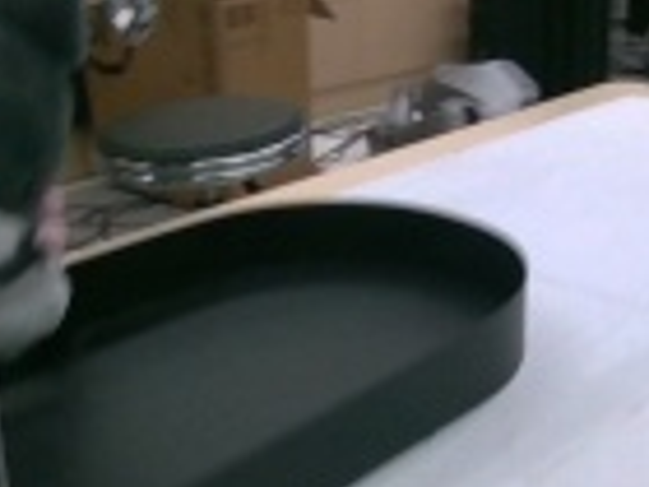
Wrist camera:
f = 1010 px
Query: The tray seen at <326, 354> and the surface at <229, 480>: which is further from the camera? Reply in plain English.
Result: Comparing how far the tray seen at <326, 354> and the surface at <229, 480> are from the camera, the farther is the tray seen at <326, 354>.
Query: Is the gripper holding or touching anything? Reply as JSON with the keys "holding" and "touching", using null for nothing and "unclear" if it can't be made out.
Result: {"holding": "unclear", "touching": "unclear"}
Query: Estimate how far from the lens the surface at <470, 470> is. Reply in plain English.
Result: The surface at <470, 470> has a depth from the camera of 11.7 in.
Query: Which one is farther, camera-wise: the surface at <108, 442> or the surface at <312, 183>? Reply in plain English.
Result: Between the surface at <108, 442> and the surface at <312, 183>, the one lying at greater depth is the surface at <312, 183>.
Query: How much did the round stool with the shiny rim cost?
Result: I can't tell the stool's price from the photo.
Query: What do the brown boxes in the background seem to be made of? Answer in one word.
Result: Cardboard
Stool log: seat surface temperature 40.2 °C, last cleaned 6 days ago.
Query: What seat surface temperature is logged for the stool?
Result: 40.2 °C
